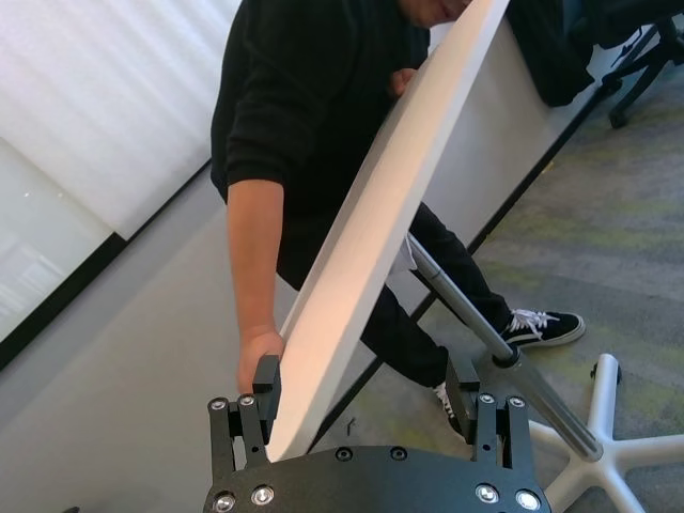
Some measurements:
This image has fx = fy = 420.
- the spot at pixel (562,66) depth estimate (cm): 163.6
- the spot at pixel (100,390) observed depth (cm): 132.5
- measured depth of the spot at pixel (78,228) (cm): 122.6
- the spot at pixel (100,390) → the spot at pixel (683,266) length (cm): 172.4
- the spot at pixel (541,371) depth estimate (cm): 116.2
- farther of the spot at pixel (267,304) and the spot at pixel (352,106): spot at pixel (352,106)
